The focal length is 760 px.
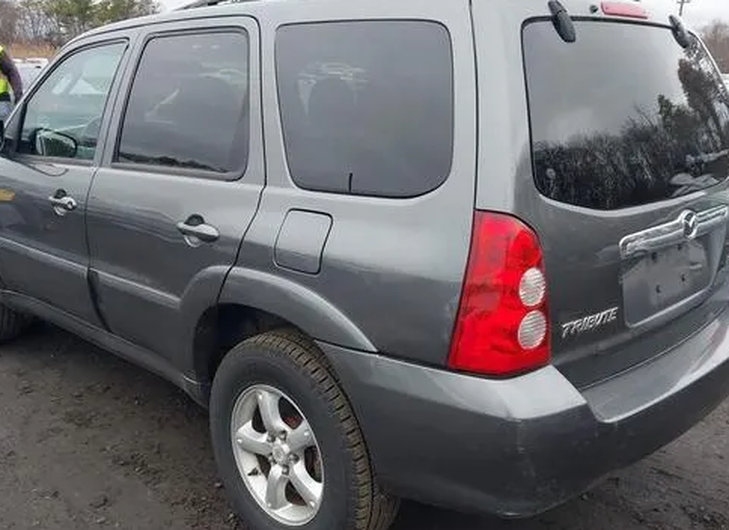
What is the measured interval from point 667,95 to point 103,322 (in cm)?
246

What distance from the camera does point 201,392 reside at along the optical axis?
9.52ft

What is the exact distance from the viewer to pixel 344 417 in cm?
227

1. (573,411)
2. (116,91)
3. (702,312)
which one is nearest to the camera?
(573,411)

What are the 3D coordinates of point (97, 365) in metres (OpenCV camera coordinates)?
(-1.51, 0.56, 4.25)

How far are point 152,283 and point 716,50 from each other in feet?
255

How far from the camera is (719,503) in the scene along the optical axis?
2992mm

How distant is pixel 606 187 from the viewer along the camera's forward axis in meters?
2.23

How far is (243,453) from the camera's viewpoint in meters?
2.70

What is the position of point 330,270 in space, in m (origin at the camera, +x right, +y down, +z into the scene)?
(-0.10, 0.02, 2.23)

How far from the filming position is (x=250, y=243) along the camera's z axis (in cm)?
247

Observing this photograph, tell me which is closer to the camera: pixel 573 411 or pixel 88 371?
pixel 573 411

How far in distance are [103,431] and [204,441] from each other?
1.62 ft

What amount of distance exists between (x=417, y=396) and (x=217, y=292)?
0.87 metres

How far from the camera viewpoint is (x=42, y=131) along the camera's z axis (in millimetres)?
3679

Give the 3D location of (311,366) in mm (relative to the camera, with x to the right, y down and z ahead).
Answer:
(-165, 313, 2332)

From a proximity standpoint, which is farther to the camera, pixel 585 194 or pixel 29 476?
pixel 29 476

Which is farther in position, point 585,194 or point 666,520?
point 666,520

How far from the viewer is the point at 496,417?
198 cm

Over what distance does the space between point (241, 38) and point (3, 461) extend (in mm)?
2040

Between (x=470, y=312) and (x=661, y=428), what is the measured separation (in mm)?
791

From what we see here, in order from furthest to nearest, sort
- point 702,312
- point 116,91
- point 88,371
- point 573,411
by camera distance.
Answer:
point 88,371
point 116,91
point 702,312
point 573,411

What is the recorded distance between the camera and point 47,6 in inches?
2440
